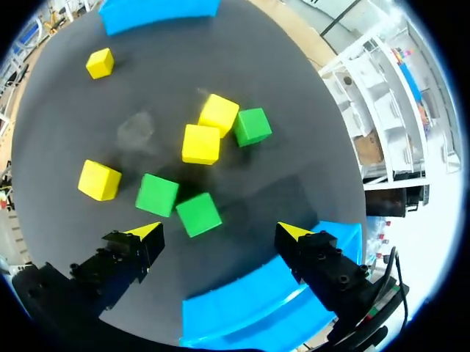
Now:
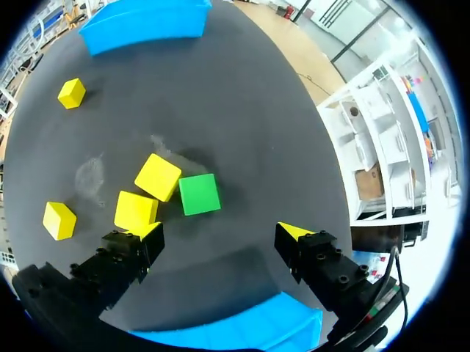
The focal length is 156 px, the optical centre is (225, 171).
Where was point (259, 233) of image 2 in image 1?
[296, 163]
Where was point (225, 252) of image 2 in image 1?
[275, 180]
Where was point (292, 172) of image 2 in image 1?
[310, 117]
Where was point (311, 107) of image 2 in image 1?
[314, 70]
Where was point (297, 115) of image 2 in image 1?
[305, 76]
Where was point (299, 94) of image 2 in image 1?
[303, 60]
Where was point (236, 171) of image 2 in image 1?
[271, 114]
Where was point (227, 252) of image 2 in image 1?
[276, 180]
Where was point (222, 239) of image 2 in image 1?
[271, 168]
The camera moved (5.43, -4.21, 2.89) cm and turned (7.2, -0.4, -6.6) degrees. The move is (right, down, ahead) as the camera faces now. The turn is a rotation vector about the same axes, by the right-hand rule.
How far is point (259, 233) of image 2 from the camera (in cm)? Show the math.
Match in image 1: (296, 163)
Lens distortion: too large to triangulate
Estimated depth ≈ 15.0 cm
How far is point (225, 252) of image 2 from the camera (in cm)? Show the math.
Match in image 1: (275, 180)
Lens distortion: too large to triangulate
Estimated depth ≈ 13.8 cm
